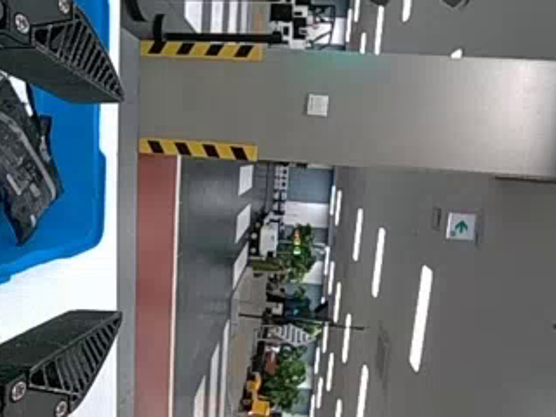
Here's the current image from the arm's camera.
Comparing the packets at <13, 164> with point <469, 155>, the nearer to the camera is the packets at <13, 164>.
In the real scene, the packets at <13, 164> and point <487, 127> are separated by 8 feet, point to point.
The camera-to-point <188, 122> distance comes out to 8 feet.
